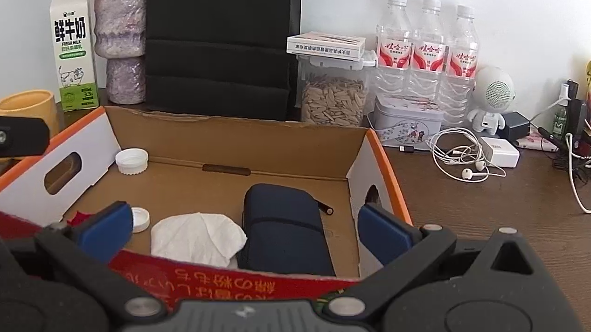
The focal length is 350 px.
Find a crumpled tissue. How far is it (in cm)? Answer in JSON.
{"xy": [199, 237], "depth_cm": 26.9}
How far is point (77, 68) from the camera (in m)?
0.570
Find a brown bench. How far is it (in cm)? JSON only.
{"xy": [479, 206], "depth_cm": 33.7}
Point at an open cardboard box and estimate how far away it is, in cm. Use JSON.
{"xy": [241, 141], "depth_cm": 39.9}
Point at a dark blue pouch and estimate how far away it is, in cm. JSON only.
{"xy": [283, 227], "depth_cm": 26.2}
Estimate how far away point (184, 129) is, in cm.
40.5
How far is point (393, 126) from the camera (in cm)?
47.6
